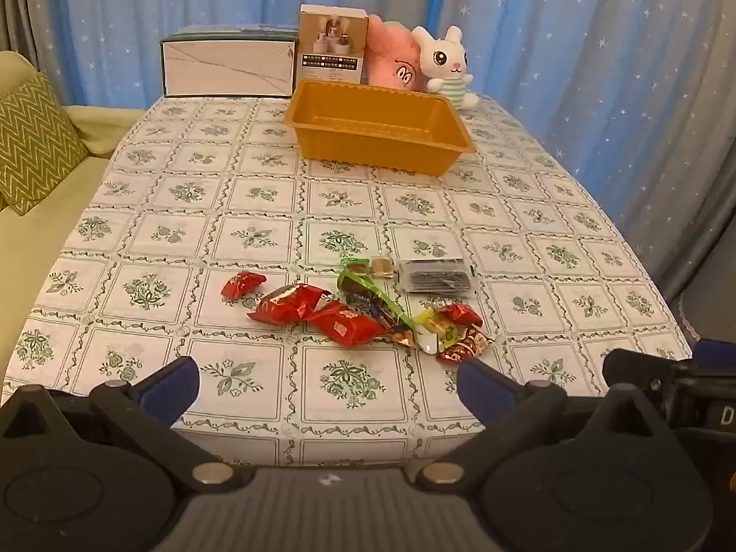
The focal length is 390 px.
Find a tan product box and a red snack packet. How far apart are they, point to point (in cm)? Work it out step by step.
Tan product box: at (331, 34), depth: about 68.6 cm
Red snack packet: at (246, 282), depth: about 37.3 cm
Gap in the image plane: about 47.9 cm
Depth gap = 68.6 - 37.3 = 31.3 cm
Distance = sqrt(gap in the image plane^2 + depth gap^2) = sqrt(47.9^2 + 31.3^2) = 57.2 cm
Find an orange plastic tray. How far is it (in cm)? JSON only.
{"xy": [357, 139], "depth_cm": 52.7}
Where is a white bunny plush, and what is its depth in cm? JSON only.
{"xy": [442, 58], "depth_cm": 70.2}
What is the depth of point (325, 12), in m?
0.659
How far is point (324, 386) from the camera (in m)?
0.320
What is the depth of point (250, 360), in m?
0.333
